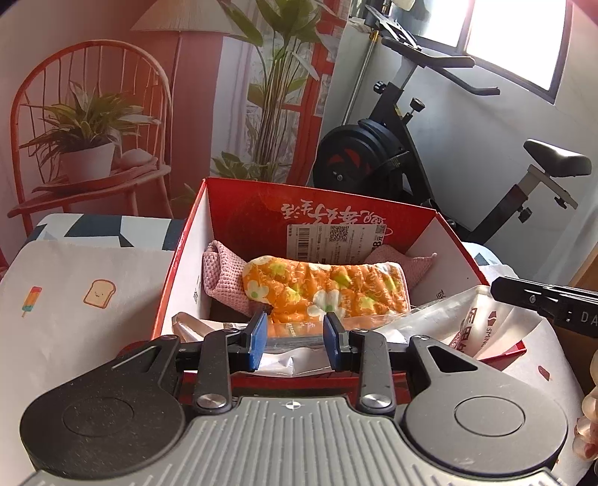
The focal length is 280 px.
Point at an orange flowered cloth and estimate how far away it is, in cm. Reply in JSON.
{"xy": [329, 287], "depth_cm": 28.6}
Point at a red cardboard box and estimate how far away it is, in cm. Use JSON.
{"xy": [374, 217], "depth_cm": 34.6}
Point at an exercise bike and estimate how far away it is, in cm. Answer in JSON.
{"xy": [392, 150], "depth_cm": 96.1}
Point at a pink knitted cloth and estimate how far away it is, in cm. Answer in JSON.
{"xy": [224, 280], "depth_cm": 26.0}
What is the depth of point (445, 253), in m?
0.317
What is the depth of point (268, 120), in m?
0.749
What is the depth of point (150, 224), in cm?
42.7
